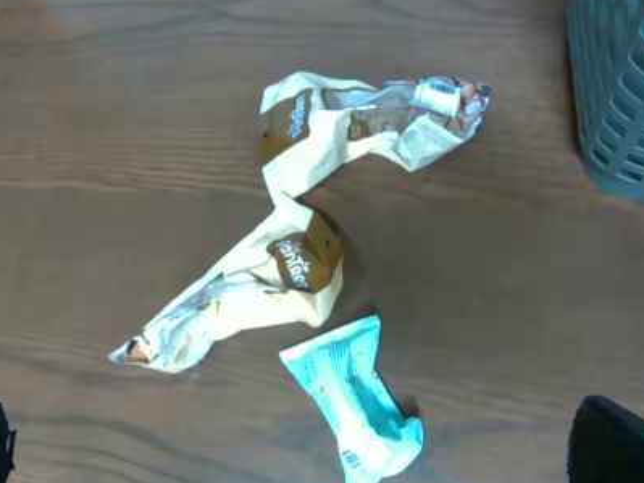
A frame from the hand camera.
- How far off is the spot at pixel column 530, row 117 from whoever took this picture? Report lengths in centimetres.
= 51.1
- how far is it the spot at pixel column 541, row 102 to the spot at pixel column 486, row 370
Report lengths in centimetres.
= 25.7
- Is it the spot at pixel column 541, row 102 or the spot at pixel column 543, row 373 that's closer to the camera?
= spot at pixel column 543, row 373
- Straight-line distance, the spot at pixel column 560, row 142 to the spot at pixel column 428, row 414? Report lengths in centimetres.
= 26.8
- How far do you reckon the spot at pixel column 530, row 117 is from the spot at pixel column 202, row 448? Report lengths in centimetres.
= 41.8
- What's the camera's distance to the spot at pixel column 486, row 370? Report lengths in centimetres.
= 42.9
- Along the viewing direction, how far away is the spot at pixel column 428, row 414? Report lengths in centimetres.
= 42.2
